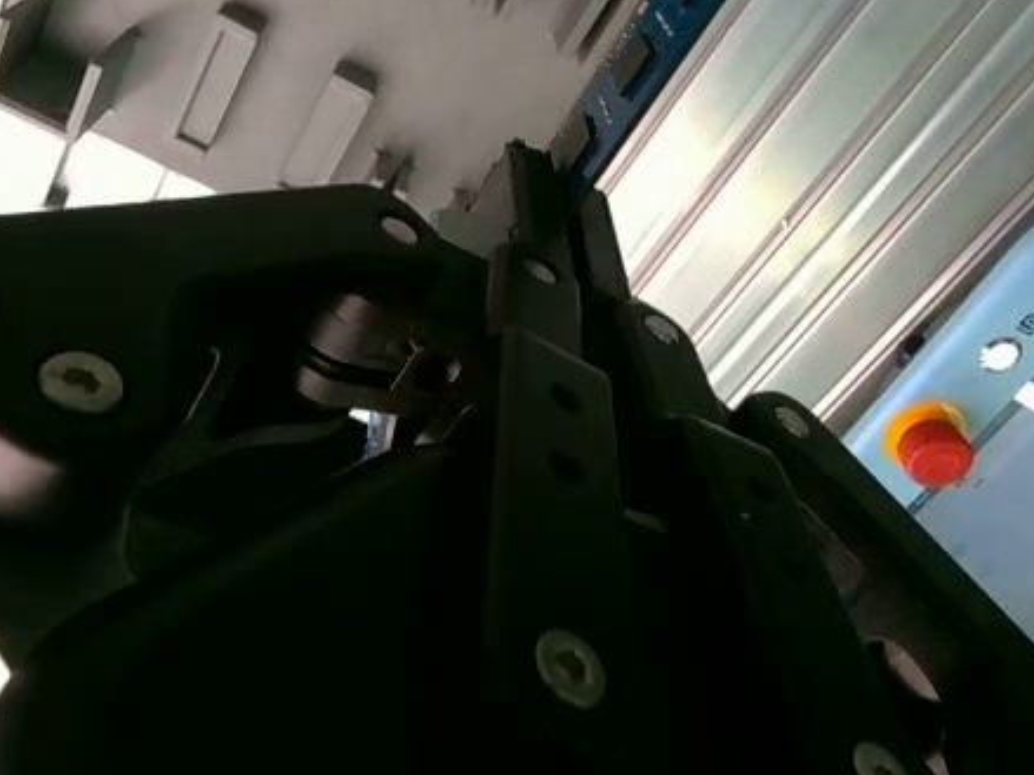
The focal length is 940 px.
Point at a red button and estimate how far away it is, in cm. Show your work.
Location: (933, 446)
Endpoints: (910, 427), (961, 479)
Size in pixels = √((961 - 910)² + (479 - 427)²) = 73 px
Real size ≈ 3.0 cm
Depth = focal length · real size / size in pixels = 940 · 3.0 / 73 = 38.6 cm
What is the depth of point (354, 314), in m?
0.112
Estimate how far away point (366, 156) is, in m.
0.376
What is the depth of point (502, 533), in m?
0.076
